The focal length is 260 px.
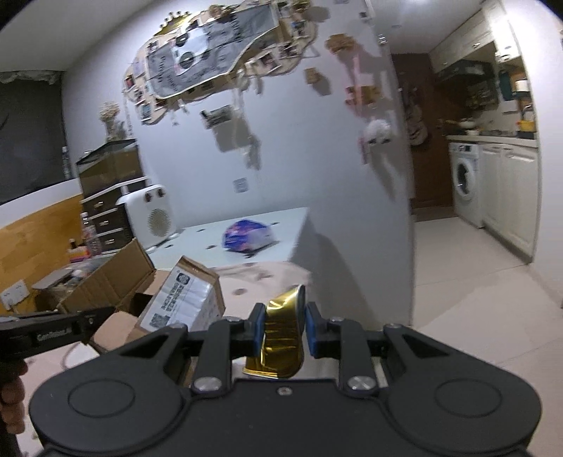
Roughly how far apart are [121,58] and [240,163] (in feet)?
3.034

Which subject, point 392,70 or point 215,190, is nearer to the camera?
point 392,70

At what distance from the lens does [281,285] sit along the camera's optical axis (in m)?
0.463

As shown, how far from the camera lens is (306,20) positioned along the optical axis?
73.6cm

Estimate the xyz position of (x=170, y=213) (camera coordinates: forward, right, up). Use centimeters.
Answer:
(97.8, -47.3, 12.3)

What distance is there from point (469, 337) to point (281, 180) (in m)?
1.186

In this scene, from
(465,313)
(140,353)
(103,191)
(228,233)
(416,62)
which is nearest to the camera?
(140,353)

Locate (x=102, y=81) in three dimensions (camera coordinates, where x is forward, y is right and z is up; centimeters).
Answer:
(94.4, -100.3, 88.6)

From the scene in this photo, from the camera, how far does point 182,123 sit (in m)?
0.990

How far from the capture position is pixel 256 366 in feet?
0.405

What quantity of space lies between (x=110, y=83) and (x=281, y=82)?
94.1cm

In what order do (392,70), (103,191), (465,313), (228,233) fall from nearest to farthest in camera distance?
(228,233)
(392,70)
(103,191)
(465,313)

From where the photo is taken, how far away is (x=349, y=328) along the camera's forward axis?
9.1 centimetres

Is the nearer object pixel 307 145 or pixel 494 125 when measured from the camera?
pixel 307 145

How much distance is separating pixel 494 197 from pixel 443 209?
105.2cm

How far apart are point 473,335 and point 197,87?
1.738 meters

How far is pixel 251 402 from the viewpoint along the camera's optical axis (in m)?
0.051

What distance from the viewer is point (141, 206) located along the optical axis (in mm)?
839

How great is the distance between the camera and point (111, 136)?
3.159ft

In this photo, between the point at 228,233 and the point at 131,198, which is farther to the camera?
the point at 131,198

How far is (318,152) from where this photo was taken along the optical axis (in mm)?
946

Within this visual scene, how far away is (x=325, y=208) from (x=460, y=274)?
1.223m

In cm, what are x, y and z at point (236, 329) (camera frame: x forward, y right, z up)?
(9.7, -2.0, -3.3)
